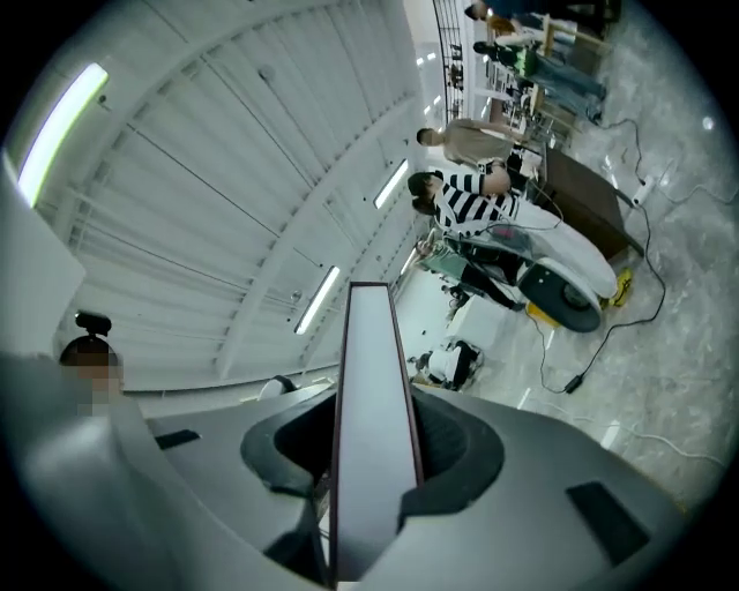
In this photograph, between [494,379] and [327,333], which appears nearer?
[494,379]

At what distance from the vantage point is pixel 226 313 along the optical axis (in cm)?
166.8

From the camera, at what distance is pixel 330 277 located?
2.543 m

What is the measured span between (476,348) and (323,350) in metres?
3.347

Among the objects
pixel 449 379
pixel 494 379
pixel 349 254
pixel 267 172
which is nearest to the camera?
pixel 267 172

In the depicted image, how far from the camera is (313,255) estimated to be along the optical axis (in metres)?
2.486

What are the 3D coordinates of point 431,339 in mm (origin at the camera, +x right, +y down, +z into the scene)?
(1776, 1319, 5043)

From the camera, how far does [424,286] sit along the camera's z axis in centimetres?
551.3

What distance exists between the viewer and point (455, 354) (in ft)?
7.839

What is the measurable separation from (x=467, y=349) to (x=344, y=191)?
305.0cm

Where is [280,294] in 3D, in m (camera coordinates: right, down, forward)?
(-1.286, -0.019, 2.270)

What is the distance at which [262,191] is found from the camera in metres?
1.428

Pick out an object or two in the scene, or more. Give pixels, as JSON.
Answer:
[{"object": "book", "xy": [370, 336]}]

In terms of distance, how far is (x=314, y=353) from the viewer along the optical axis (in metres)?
3.444

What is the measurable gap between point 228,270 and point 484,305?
343.6 centimetres

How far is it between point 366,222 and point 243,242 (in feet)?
7.442

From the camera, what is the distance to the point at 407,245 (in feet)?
16.705

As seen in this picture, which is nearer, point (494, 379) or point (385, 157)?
point (494, 379)
